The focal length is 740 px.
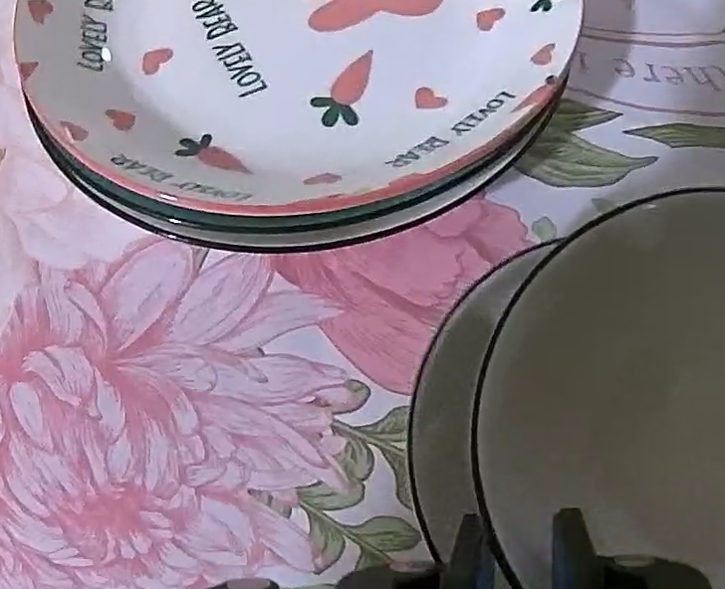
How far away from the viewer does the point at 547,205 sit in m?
0.27

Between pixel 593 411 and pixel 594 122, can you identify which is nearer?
pixel 593 411

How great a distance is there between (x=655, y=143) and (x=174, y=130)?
18.5 cm

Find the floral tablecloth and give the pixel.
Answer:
[12, 391]

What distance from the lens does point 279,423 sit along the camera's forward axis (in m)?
0.23

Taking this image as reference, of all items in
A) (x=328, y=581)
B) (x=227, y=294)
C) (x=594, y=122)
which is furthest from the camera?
(x=594, y=122)

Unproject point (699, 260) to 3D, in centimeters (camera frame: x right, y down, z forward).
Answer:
(8.1, -0.9, 16.8)

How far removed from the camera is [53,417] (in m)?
0.23

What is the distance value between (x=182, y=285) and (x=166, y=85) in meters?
0.07

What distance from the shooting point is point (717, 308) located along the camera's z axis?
0.17m

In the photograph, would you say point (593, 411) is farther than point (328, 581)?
No

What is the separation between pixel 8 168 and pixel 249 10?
0.357 feet

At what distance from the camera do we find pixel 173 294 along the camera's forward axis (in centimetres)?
24.7

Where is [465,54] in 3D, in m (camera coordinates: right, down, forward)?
(0.035, -0.088, 0.261)

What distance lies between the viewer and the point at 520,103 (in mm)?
228

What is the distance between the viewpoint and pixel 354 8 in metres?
0.27

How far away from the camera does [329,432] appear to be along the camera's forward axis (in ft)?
0.76

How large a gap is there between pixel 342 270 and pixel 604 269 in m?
0.11
